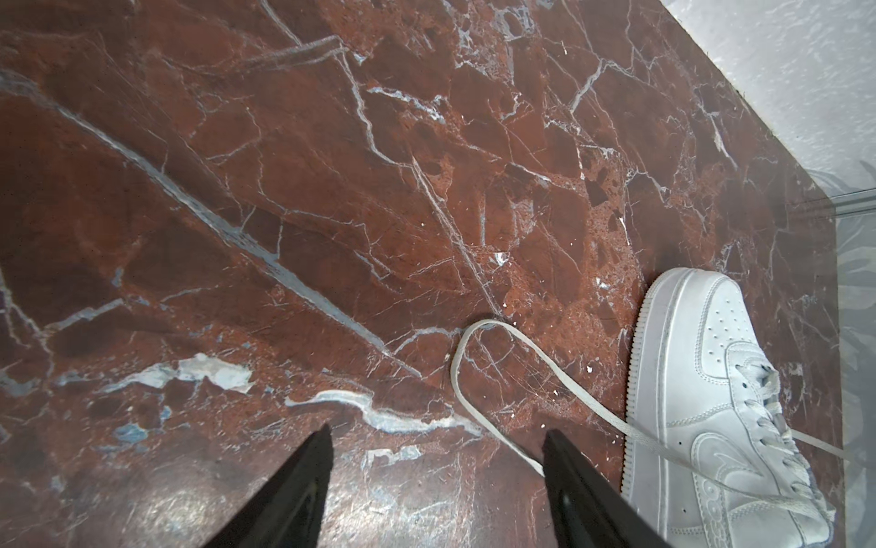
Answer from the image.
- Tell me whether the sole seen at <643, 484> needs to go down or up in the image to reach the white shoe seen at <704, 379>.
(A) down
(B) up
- (B)
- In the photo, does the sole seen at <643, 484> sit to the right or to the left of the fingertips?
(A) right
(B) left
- (A)
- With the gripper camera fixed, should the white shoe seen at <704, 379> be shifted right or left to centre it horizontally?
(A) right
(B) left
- (B)
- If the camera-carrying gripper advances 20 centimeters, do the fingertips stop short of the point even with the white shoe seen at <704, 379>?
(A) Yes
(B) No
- (B)
